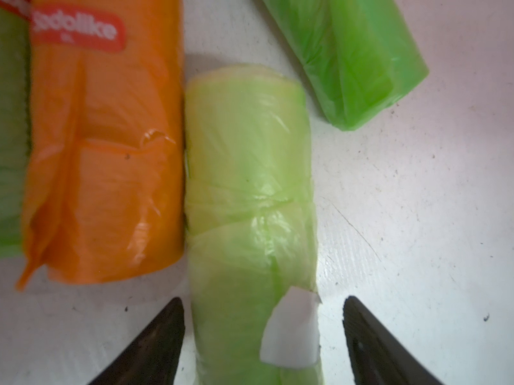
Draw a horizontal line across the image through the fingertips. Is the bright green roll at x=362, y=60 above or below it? above
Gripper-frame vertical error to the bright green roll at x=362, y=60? 92 mm up
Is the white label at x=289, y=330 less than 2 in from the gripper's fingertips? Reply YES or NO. YES
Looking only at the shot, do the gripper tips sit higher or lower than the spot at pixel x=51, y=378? higher
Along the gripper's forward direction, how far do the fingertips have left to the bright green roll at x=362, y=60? ~34 mm
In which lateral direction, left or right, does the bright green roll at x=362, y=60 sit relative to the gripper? right
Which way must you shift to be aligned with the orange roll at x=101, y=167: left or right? left
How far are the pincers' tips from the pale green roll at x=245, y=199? ~55 mm
